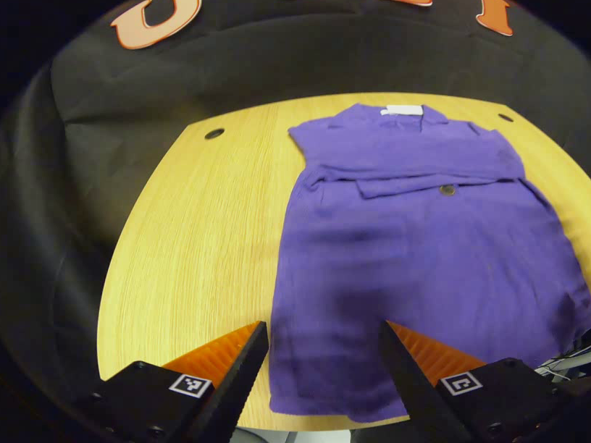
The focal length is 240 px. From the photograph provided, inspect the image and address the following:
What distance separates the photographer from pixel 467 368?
0.065 metres

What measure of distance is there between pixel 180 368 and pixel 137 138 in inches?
34.97

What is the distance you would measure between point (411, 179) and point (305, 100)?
1.487ft

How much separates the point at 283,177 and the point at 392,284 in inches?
9.90

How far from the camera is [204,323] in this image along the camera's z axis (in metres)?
0.243

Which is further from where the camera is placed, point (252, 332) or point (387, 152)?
point (387, 152)

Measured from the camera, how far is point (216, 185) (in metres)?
0.399

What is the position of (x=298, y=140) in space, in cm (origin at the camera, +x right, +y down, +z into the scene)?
(0.3, -17.8, 42.3)

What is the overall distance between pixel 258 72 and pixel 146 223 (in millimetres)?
502

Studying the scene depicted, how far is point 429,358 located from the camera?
0.276ft

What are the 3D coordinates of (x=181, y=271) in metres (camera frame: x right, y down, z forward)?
(-0.165, 0.077, 0.297)

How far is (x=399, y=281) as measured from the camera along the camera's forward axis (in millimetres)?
229

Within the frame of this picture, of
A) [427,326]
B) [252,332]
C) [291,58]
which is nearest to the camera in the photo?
[252,332]

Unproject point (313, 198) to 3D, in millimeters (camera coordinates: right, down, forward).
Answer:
(25, -37, 329)

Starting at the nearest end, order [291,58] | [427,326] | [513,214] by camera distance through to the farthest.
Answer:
[427,326]
[513,214]
[291,58]

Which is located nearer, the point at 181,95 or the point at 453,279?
the point at 453,279

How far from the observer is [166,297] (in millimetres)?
274

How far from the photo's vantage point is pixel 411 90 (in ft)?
1.772

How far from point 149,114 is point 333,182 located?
68.8 cm

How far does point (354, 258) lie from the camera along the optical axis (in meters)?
0.259

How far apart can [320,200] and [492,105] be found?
800 mm

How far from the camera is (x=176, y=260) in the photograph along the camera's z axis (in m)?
0.309

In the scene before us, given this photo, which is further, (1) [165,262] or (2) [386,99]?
(2) [386,99]
